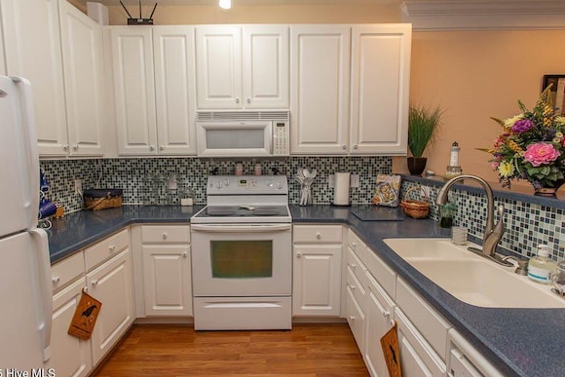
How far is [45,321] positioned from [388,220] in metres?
1.91

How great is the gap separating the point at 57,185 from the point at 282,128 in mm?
1764

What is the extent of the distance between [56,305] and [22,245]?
21.3 inches

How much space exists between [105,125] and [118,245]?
968mm

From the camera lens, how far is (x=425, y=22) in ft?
8.04

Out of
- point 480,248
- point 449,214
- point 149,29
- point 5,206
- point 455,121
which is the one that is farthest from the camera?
point 455,121

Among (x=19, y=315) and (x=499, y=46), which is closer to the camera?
(x=19, y=315)

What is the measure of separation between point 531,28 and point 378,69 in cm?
145

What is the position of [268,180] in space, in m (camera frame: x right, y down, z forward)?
(-0.13, -0.07, 2.51)

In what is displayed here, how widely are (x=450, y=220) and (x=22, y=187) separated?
2119 millimetres

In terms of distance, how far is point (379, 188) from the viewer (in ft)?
8.26

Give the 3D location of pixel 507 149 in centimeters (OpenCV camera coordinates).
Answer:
(101, -18, 131)

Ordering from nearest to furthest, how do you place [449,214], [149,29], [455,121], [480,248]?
[480,248] → [449,214] → [149,29] → [455,121]

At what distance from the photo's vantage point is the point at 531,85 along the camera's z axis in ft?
8.28

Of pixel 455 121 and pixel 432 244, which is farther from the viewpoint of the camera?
pixel 455 121

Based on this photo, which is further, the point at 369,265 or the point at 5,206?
the point at 369,265

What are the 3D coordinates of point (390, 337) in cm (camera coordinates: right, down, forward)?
(47, 66, 128)

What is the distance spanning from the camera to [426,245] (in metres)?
1.56

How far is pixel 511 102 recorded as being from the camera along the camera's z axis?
8.34 feet

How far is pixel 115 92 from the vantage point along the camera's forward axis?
221cm

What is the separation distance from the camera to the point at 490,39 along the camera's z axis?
248 cm

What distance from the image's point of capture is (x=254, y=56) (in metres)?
2.18

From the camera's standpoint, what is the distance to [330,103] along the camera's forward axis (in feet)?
7.41
